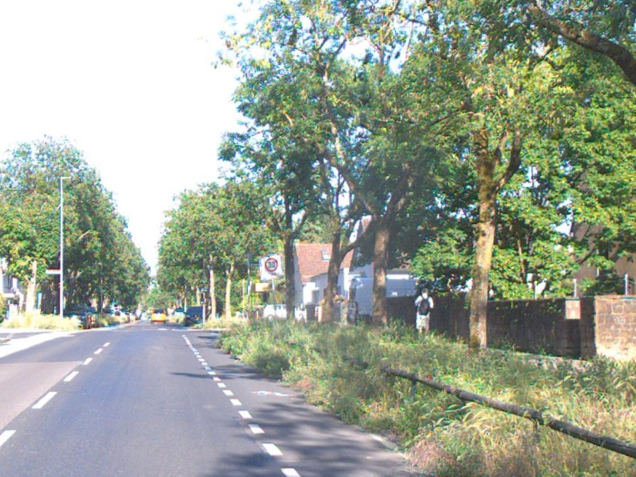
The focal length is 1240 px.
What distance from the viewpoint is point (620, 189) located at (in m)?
41.4

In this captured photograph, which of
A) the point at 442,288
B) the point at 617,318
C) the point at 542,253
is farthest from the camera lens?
the point at 442,288

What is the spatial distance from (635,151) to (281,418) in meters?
30.7

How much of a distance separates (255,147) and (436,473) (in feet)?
123

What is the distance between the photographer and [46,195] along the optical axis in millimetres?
75954

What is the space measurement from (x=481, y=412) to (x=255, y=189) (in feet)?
118

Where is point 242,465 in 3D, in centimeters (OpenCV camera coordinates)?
(-68, 196, 1116)

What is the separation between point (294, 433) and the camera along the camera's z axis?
13958mm

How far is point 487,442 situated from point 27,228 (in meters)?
64.0

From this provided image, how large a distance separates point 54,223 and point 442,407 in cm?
6315

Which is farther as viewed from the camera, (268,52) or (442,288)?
(442,288)

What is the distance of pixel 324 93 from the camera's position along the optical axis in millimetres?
34964

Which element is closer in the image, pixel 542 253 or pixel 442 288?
pixel 542 253

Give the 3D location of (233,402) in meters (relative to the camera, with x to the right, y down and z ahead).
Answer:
(-1.25, 2.31, 18.24)

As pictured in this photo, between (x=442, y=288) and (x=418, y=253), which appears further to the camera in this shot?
(x=442, y=288)

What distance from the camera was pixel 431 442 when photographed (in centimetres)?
1179

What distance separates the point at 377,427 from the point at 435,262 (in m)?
28.7

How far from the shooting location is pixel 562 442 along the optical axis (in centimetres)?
952

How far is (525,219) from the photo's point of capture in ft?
137

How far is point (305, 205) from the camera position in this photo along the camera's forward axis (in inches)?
1879

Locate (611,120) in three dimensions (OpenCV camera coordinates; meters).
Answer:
(9.44, -3.62, 41.80)

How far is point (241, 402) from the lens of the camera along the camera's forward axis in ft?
59.9

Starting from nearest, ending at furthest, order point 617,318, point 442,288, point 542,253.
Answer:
1. point 617,318
2. point 542,253
3. point 442,288
